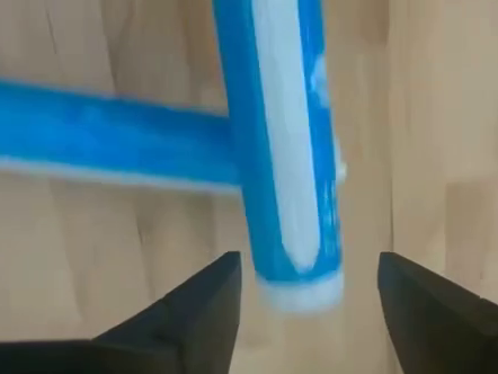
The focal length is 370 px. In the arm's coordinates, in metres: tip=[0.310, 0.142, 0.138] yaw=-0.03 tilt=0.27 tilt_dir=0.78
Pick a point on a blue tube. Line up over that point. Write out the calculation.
Blue tube: at (0, 124)
Spot straight below the gripper: (285, 232)
Offset right in the image ~ -0.129 m
Offset up in the image ~ 0.044 m
Image right, in the arm's axes = (cos(yaw), sin(yaw)) = (cos(-0.03), sin(-0.03)) = (1.000, -0.030)
Image up, in the arm's axes = (-sin(yaw), cos(yaw)) = (0.030, 1.000)
Move = offset right * image right + offset up * image up = -0.129 * (1.000, -0.030) + 0.044 * (0.030, 1.000) = (-0.128, 0.048) m
Goal = tip + move = (0.310, 0.142) + (-0.128, 0.048) = (0.182, 0.190) m
Distance to move = sqrt((-0.128)**2 + 0.048**2) = 0.137 m
Lined up to begin with (within 0.02 m)? 0.137 >= 0.02, so no
